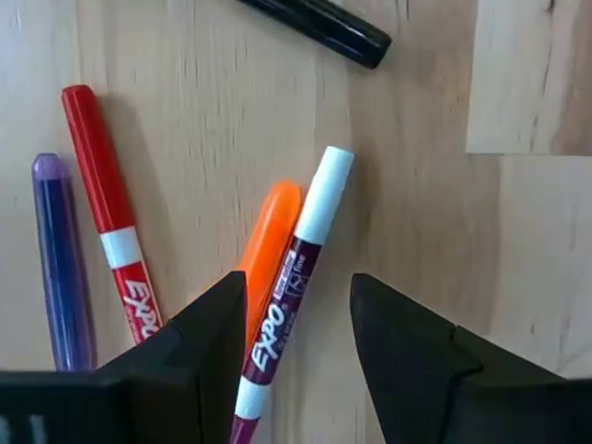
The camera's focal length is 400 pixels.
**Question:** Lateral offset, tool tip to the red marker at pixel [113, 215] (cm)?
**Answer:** 6.0 cm left, approximately.

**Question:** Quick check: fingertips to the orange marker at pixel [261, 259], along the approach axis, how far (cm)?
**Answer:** Approx. 1.6 cm.

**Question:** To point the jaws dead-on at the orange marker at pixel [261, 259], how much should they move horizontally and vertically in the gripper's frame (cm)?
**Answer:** Adjust 1.3 cm left and 0.3 cm up.

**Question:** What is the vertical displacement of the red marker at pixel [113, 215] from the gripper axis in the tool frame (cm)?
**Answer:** Target offset 1.5 cm up.

